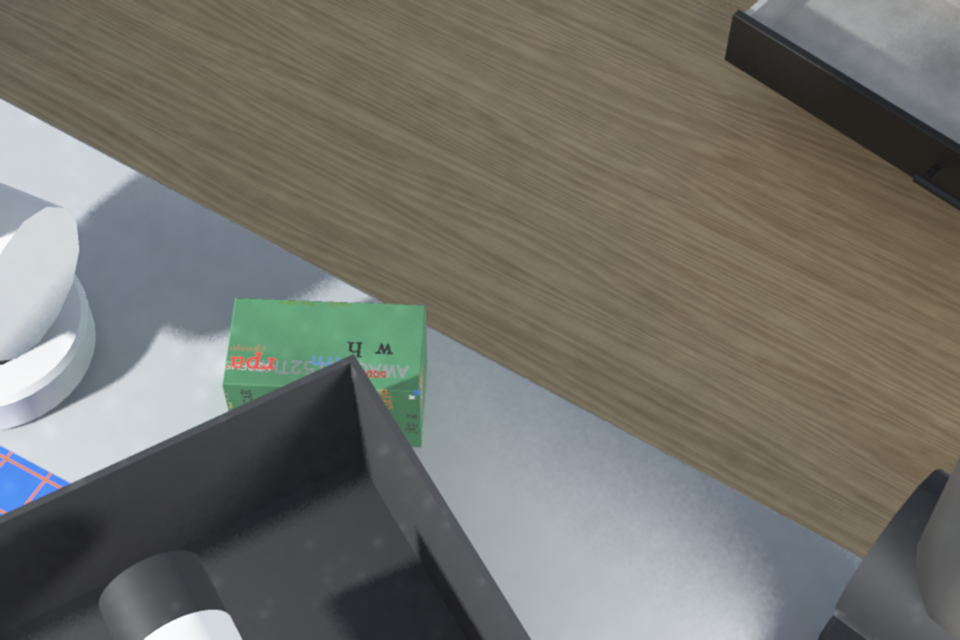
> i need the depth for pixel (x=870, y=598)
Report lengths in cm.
83.7
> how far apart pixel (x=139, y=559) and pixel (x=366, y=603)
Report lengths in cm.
14.1
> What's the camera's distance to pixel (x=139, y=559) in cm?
101.5
